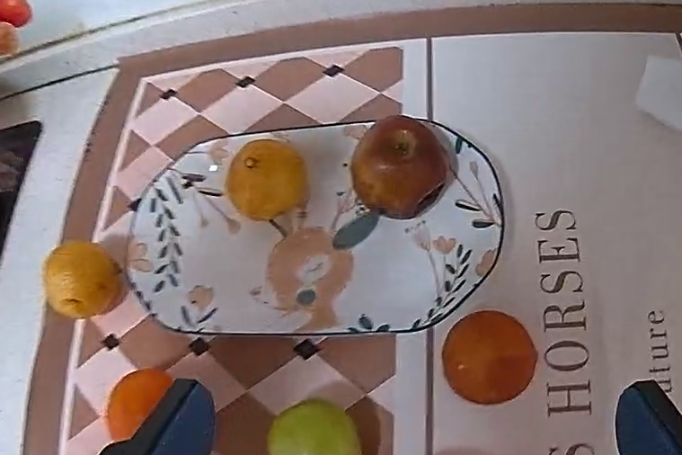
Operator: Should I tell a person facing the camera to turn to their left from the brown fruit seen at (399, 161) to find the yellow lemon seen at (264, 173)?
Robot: no
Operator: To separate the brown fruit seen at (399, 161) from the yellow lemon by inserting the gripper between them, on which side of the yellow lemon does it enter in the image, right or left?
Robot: right
